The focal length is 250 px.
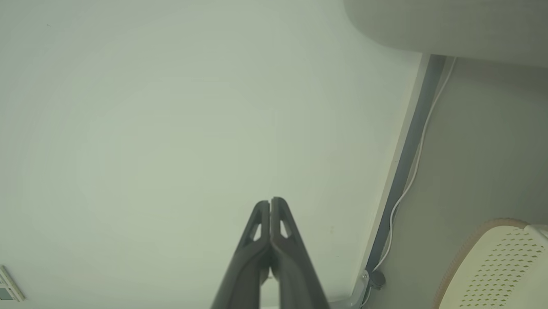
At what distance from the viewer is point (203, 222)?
2.512 ft

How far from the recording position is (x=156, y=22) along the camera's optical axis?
1.797ft

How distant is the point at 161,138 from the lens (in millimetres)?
644

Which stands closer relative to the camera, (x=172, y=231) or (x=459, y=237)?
(x=459, y=237)

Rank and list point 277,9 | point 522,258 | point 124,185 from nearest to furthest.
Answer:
point 522,258
point 277,9
point 124,185

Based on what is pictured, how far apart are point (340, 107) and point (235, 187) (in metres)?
0.366

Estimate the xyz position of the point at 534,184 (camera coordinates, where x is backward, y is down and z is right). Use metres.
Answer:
(-0.435, 0.052, 0.463)

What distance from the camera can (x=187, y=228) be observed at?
2.513 feet

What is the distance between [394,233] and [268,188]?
0.474m

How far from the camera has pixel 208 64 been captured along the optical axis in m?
0.597

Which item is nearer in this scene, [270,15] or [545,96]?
[545,96]

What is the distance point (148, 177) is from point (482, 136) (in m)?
0.812

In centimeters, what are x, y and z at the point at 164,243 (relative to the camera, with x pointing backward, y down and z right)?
(-77.5, 28.4, -35.2)

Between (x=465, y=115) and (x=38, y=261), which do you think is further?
(x=38, y=261)

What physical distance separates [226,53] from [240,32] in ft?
0.174

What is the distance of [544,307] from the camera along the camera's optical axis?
1.253 ft

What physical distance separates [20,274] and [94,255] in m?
0.270

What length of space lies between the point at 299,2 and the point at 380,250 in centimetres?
83.5

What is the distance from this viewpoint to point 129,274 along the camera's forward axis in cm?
80.0

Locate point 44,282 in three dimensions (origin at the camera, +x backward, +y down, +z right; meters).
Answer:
(-0.762, 0.425, -0.774)

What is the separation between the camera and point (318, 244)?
87.6cm

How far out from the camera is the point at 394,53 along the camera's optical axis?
63.5cm

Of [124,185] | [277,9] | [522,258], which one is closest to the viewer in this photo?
[522,258]
